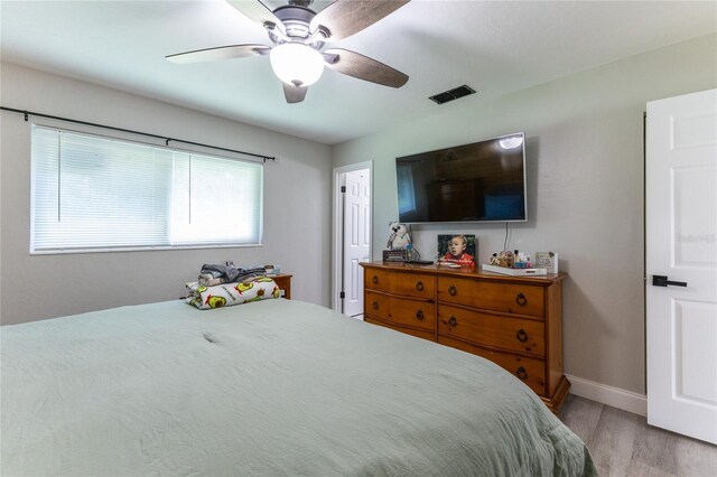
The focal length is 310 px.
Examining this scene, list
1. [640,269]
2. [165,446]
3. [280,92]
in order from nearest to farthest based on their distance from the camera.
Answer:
[165,446] < [640,269] < [280,92]

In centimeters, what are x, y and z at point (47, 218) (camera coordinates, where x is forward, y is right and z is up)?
(240, -238, 15)

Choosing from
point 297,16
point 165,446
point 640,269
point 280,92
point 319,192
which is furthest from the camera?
point 319,192

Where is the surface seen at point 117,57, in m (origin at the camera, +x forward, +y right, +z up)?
(2.17, -1.67, 1.25)

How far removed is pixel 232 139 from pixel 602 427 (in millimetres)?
3952

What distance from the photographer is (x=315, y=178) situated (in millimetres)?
4180

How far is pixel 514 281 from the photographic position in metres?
2.16

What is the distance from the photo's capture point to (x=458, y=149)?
2.84 m

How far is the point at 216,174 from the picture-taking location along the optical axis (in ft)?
10.8

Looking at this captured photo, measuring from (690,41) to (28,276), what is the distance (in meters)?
4.80

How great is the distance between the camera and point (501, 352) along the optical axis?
223 centimetres

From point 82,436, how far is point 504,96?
3.27 metres

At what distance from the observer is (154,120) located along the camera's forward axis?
9.40 ft

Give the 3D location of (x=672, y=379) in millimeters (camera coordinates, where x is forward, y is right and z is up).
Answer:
(1905, 1908, -854)

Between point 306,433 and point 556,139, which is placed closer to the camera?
point 306,433

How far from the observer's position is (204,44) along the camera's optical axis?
6.61ft

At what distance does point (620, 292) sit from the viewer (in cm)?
221

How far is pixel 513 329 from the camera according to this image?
7.13 feet

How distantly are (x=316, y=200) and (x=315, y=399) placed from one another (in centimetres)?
346

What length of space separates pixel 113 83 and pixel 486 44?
2854mm

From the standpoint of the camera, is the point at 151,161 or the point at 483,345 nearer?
the point at 483,345

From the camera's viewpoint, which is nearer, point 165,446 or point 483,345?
point 165,446

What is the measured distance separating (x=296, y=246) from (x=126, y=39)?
2507 millimetres
